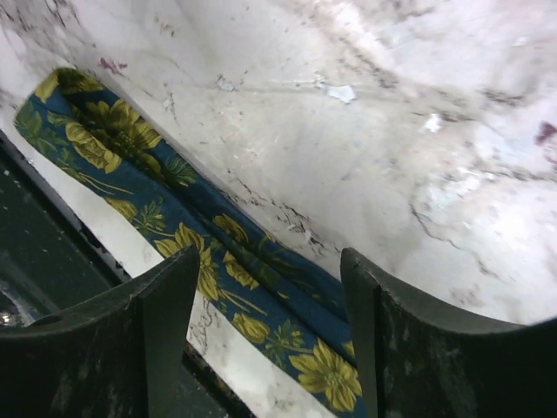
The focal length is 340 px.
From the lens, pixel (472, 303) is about 17 cm away.
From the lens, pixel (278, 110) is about 16 cm away.
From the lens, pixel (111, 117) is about 16 cm away.
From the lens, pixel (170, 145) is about 17 cm away.
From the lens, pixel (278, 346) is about 18 cm away.
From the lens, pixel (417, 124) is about 15 cm away.
